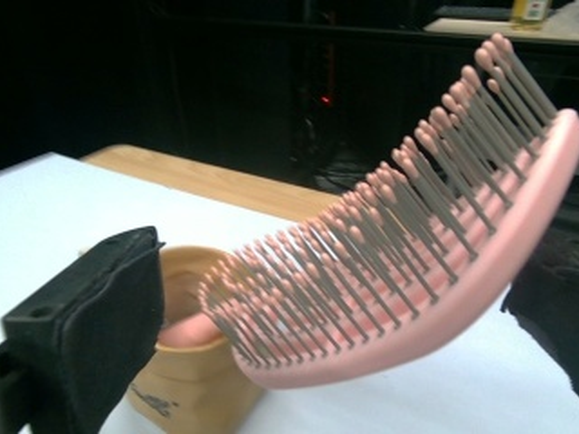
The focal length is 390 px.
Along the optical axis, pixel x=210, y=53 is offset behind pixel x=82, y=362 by 1384 mm.
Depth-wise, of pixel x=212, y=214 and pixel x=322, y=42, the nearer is pixel x=212, y=214.
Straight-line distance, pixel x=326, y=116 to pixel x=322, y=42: 940 mm.
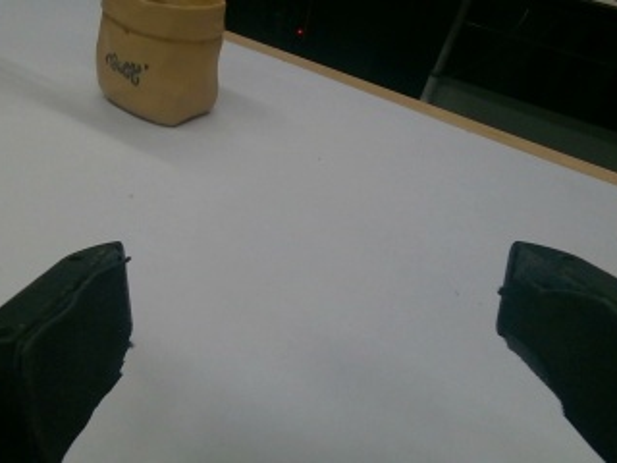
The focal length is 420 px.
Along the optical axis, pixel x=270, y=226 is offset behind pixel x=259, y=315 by 48 mm.
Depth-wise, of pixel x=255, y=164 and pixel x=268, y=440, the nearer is pixel x=268, y=440.
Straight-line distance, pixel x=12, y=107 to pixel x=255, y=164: 163 mm.
